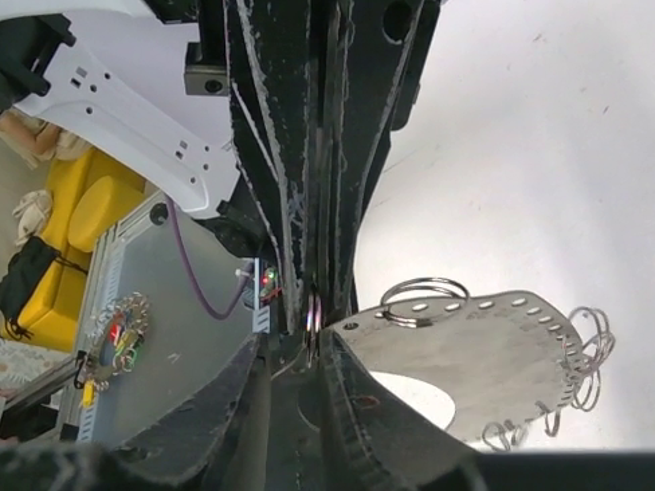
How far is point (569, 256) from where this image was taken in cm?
46.0

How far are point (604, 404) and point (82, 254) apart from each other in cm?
248.6

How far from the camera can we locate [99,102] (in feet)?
1.573

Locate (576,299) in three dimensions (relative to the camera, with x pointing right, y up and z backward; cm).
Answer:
(18.5, -4.1, -44.0)

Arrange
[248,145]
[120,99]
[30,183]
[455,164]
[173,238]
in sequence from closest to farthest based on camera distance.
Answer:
[248,145] < [120,99] < [455,164] < [173,238] < [30,183]

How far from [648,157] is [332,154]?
0.394 metres

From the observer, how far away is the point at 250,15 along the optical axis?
5.53 inches

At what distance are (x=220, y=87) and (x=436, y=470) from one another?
0.545ft

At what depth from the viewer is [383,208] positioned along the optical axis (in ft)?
2.058

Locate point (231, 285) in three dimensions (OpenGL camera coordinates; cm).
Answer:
(-12.5, -5.2, -74.5)

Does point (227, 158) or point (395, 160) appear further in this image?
point (395, 160)

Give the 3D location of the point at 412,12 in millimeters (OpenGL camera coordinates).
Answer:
(20, 56, -144)

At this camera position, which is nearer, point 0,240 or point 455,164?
point 455,164

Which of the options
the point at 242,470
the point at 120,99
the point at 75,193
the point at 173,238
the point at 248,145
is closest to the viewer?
the point at 242,470

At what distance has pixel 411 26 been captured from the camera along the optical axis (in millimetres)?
145

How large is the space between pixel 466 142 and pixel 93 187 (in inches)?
92.55

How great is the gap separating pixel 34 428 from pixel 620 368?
907 millimetres

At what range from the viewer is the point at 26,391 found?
966mm

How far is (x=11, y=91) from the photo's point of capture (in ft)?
1.394

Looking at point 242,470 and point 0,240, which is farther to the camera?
point 0,240

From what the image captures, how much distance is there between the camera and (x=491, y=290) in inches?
19.41

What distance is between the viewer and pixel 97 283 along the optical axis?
1.024m

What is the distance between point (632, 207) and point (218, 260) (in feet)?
1.703
